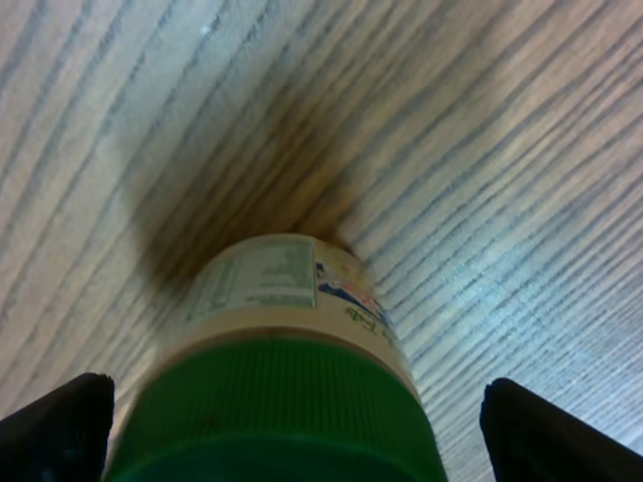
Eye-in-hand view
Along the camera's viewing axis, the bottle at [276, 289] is 9.9 centimetres out.
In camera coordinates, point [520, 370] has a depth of 16.2 centimetres.
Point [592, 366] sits 16.4 centimetres from the camera.
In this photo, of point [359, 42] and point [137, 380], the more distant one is point [137, 380].
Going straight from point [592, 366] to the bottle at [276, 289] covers 13.2 centimetres.
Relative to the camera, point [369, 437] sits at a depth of 6.9 centimetres.
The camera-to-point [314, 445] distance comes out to 6.5 centimetres.
